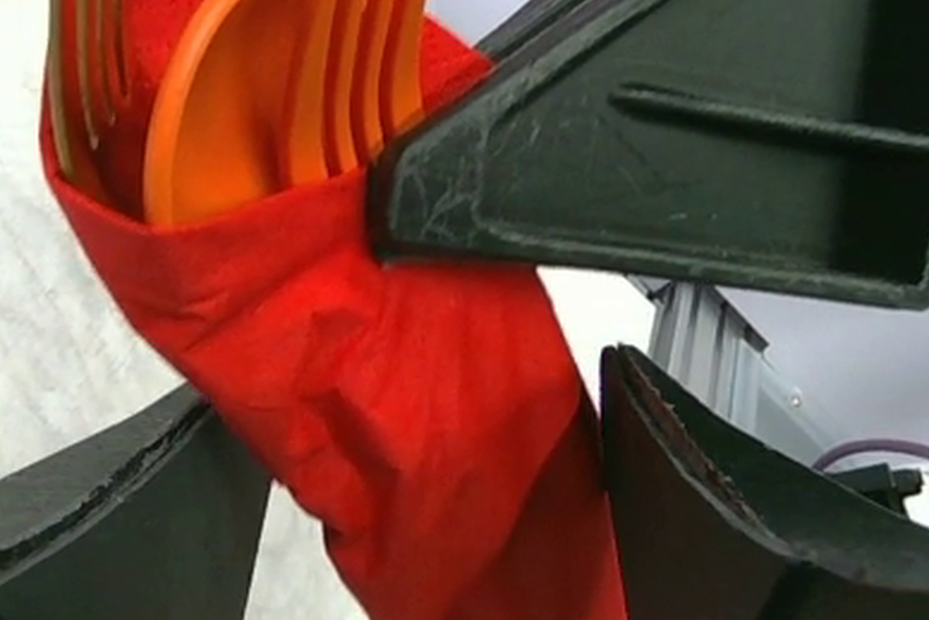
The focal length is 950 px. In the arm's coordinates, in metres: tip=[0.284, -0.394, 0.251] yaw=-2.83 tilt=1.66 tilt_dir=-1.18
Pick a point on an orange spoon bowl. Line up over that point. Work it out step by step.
Orange spoon bowl: pixel (209, 152)
Going straight down, the gripper lands at: (442, 360)
Offset right in the image ≈ -0.053 m
Offset up in the image ≈ -0.020 m, ignoring height (the point only appears above the landing spot because of the viewpoint)
Image right, in the arm's axes = (cos(yaw), sin(yaw)) = (cos(-2.83), sin(-2.83)) = (-0.952, -0.307)
Image up, in the arm's axes = (-sin(yaw), cos(yaw)) = (0.307, -0.952)
Move = offset right * image right + offset up * image up = -0.053 * (-0.952, -0.307) + (-0.020) * (0.307, -0.952) = (0.044, 0.035) m
Target = tip + move = (0.284, -0.394) + (0.044, 0.035) = (0.328, -0.359) m
Length of the move = sqrt(0.044^2 + 0.035^2) = 0.056 m
Lined up before moving (within 0.02 m)? 0.056 >= 0.02, so no
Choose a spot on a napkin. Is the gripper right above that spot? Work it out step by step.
Napkin: pixel (413, 396)
Going straight down, the gripper lands at: (442, 360)
Offset right in the image ≈ -0.015 m
Offset up in the image ≈ -0.023 m
Image right, in the arm's axes = (cos(yaw), sin(yaw)) = (cos(-2.83), sin(-2.83)) = (-0.952, -0.307)
Image up, in the arm's axes = (-sin(yaw), cos(yaw)) = (0.307, -0.952)
Move = offset right * image right + offset up * image up = -0.015 * (-0.952, -0.307) + (-0.023) * (0.307, -0.952) = (0.007, 0.027) m
Target = tip + move = (0.284, -0.394) + (0.007, 0.027) = (0.291, -0.367) m
Length of the move = sqrt(0.007^2 + 0.027^2) = 0.028 m
Lined up (within 0.02 m)? 0.028 >= 0.02, so no
